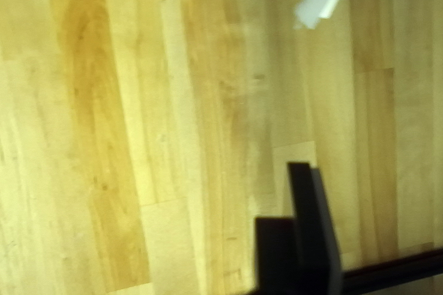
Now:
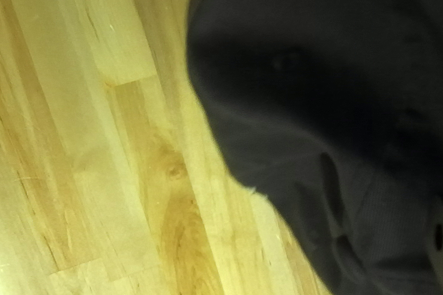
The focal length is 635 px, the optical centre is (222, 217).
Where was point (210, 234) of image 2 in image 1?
[116, 35]
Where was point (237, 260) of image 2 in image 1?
[140, 68]
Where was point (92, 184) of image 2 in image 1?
out of view
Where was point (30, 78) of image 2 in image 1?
out of view
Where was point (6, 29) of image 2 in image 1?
out of view
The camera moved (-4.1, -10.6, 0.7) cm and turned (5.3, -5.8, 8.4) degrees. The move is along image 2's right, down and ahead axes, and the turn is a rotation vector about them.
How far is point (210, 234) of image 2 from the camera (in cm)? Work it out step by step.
Same point in image 1: (116, 35)
Lens distortion: small
Without the rotation = (116, 35) rotated by (-5.3, 5.8, -8.4) degrees = (162, 111)
Disparity in y = 111 − 234 = -123 px
Pixels from centre = 111 − 217 = -106 px
Depth = (focal length × move down − pixels from centre × move ahead) / disparity = (635 × (-10.6) − (-106) × 0.7) / (-123) = (-6731 − (-74.2)) / (-123) = -6656.8 / (-123) = 54.1 cm
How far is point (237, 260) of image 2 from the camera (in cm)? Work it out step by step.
Same point in image 1: (140, 68)
Lens distortion: small
Without the rotation = (140, 68) rotated by (-5.3, 5.8, -8.4) degrees = (189, 138)
Disparity in y = 138 − 260 = -122 px
Pixels from centre = 138 − 217 = -79 px
Depth = (focal length × move down − pixels from centre × move ahead) / disparity = (635 × (-10.6) − (-79) × 0.7) / (-122) = (-6731 − (-55.3)) / (-122) = -6675.7 / (-122) = 54.7 cm
